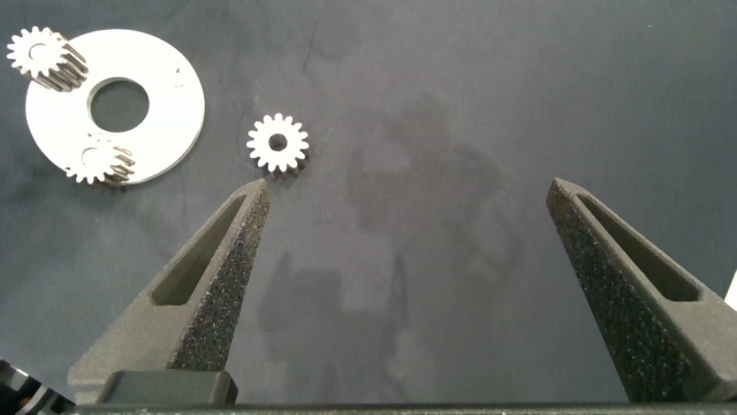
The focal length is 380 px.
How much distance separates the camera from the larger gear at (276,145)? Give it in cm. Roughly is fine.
33cm.
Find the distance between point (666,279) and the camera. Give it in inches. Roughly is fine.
That's 3in.
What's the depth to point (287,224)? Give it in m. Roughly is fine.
It's roughly 0.33m from the lens.
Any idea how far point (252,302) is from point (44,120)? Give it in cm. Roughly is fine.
I'd say 23cm.
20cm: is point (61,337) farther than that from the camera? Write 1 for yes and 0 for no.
1
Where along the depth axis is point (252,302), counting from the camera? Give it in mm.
Maybe 321mm.
